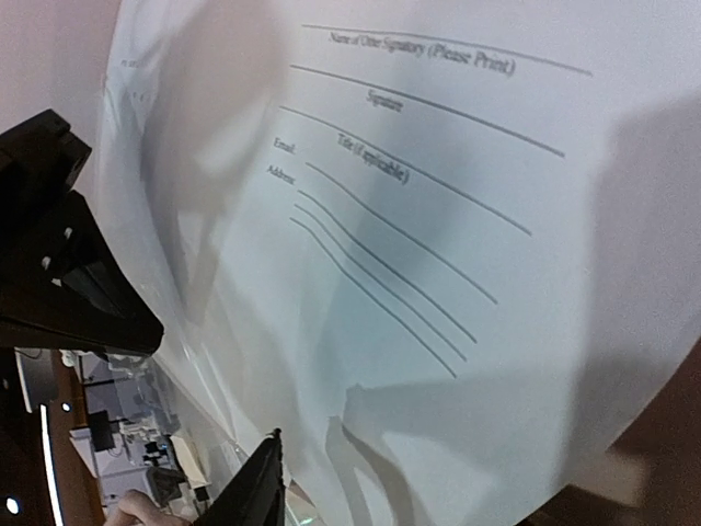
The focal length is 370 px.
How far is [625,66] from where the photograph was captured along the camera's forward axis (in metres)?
0.045

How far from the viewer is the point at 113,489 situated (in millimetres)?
2616

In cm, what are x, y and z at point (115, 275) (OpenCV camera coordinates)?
(-10.6, 0.6, 14.5)

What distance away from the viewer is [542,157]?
60 mm

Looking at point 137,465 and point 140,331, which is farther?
point 137,465

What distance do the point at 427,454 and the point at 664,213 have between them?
7.8 cm

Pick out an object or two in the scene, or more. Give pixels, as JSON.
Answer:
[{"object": "signature form", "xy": [438, 219]}]

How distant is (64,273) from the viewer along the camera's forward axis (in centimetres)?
14.3

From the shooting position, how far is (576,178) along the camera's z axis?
0.184 feet

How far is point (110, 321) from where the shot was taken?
0.131m

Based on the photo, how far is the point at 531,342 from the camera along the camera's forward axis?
0.066 m

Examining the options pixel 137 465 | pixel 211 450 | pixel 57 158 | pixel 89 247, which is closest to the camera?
pixel 57 158

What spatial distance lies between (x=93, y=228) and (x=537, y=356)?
0.569ft

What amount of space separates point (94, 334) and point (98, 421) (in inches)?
152.63

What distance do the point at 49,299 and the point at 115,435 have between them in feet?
12.672

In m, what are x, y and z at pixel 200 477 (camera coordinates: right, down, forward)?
(-0.283, 0.402, 0.581)

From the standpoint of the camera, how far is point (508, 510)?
0.231ft

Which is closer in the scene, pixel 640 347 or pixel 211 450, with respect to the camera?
pixel 640 347
